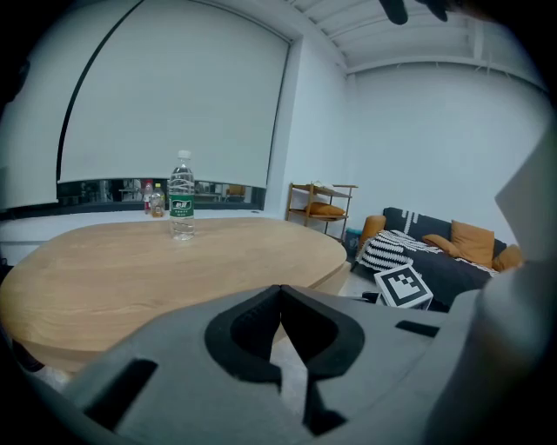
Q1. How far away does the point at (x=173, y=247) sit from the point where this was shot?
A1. Roughly 26.3 centimeters.

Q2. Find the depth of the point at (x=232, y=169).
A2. Roughly 102.4 centimeters.

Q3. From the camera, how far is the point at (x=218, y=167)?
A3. Roughly 94.1 centimeters.

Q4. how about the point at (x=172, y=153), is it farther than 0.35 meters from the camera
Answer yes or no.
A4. Yes.

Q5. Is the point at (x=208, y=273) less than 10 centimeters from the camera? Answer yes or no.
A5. No.

